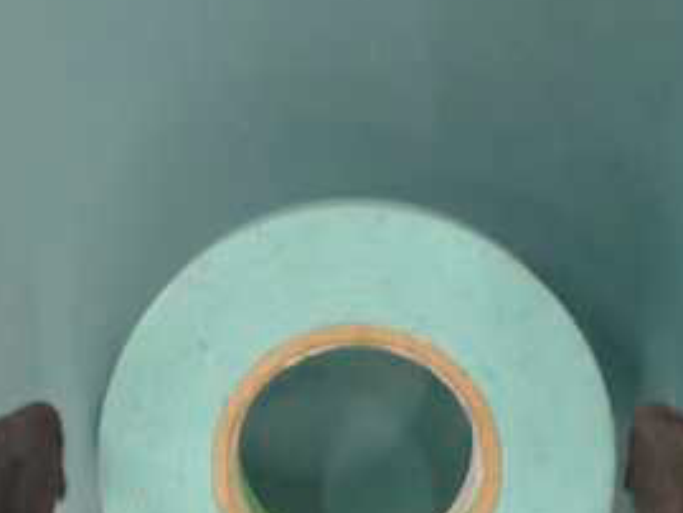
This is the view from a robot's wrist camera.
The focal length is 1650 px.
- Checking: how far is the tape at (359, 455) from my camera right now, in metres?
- 0.180 metres
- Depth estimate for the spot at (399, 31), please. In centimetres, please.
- 17.5 centimetres
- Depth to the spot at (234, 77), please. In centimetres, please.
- 17.5 centimetres
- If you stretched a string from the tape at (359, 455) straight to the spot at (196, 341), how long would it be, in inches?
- 1.0 inches
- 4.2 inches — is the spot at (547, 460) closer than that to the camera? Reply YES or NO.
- NO
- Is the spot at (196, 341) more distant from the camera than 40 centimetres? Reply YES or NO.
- NO
